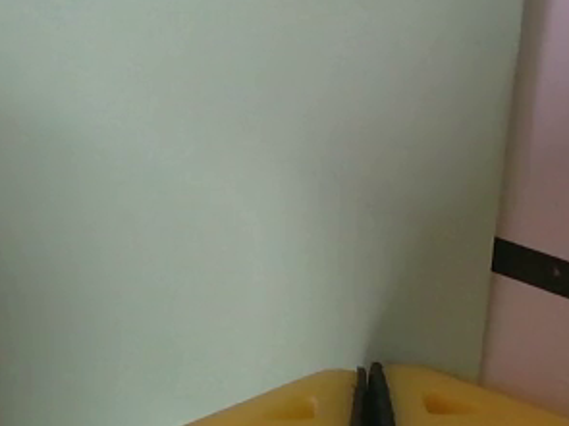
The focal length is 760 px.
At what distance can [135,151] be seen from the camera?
0.360 feet

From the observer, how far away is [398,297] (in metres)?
0.092

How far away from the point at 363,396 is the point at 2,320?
72 mm

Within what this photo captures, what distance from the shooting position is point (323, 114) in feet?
0.303

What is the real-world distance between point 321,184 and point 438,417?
3.2 centimetres

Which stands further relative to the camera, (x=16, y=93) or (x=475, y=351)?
(x=16, y=93)

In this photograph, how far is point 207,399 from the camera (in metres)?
0.112

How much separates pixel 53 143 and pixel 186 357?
0.038 metres

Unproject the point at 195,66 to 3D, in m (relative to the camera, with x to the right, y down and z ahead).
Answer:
(-0.012, -0.020, 0.101)

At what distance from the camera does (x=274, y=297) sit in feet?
0.334

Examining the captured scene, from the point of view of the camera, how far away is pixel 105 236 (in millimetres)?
116

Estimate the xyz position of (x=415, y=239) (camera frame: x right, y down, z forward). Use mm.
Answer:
(15, 3, 89)

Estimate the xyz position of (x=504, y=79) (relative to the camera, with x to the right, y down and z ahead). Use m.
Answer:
(0.024, -0.014, 0.080)

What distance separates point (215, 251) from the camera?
10.6 centimetres

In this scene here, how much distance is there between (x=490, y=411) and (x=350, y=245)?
26mm

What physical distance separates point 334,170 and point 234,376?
3.4 cm

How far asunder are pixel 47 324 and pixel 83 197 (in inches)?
0.92

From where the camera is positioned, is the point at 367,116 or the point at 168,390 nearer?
the point at 367,116

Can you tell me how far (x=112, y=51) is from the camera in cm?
10.9

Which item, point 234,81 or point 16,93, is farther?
point 16,93

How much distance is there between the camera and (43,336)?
12.8cm
